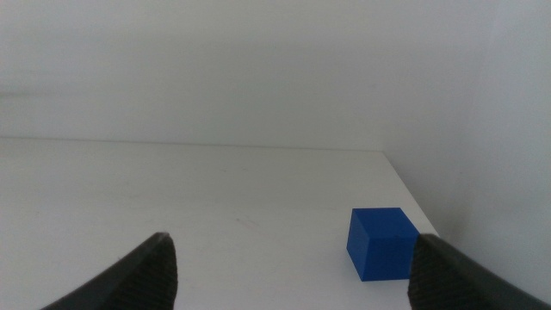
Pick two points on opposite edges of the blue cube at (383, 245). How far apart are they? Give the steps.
Real size ≈ 6.9 cm
Opposite edges: (383, 207), (383, 280)
Apparent size = 280 − 207 = 73 px
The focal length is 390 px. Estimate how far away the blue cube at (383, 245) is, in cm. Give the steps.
Distance = focal length × real size / apparent size = 390 × 6.9 / 73 = 36.9 cm
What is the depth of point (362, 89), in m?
0.63
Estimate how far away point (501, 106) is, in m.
0.57
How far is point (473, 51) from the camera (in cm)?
61.1
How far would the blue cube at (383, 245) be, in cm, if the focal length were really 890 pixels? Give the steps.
Distance = focal length × real size / apparent size = 890 × 6.9 / 73 = 84.1 cm
